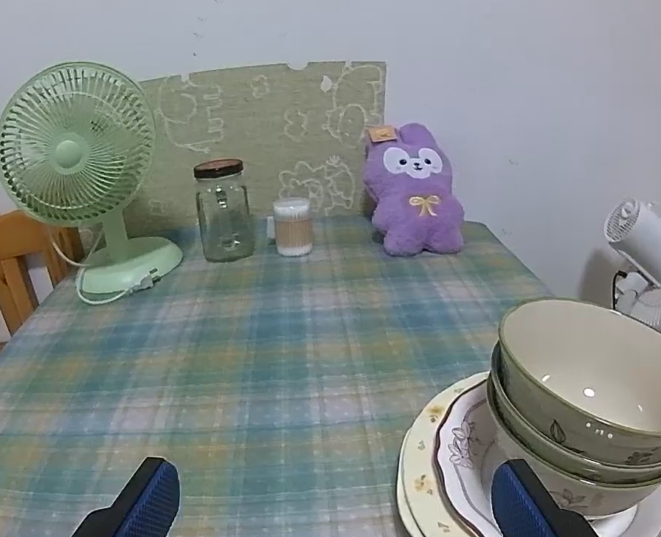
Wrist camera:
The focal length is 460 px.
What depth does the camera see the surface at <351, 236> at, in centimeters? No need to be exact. 73 cm.
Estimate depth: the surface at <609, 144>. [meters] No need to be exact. 0.74 m.
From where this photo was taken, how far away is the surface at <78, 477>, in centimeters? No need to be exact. 29 cm.
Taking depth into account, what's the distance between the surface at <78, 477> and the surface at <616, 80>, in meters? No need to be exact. 0.99 m.
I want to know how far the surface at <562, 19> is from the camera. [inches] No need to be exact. 25 in.
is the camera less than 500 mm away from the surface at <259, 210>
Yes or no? No.
